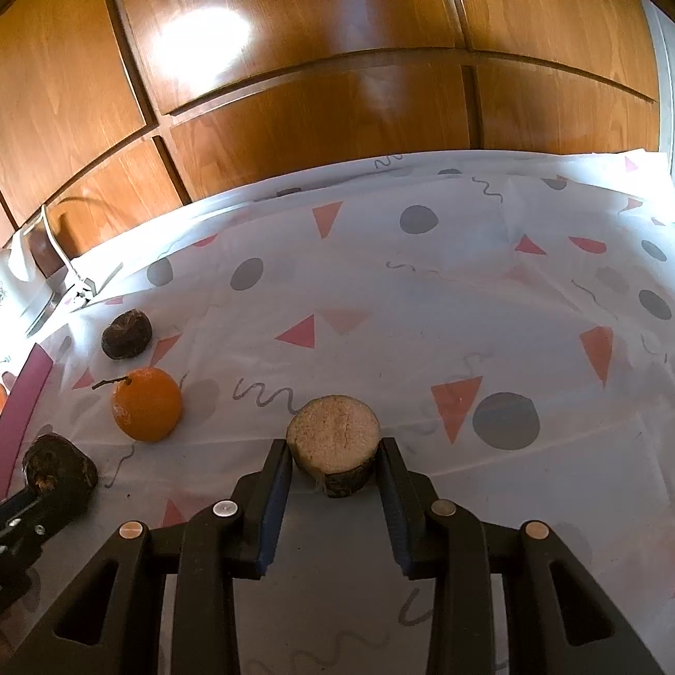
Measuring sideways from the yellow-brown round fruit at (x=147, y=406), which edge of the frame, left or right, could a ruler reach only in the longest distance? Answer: right
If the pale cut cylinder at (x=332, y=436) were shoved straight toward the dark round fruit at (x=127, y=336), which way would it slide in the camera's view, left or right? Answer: left
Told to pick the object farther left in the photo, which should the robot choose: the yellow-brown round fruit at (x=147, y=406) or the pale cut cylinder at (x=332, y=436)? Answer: the yellow-brown round fruit
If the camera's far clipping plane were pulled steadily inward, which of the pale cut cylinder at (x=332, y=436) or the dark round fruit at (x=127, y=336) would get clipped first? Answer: the dark round fruit
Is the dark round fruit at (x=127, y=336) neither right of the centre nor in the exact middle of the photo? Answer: yes
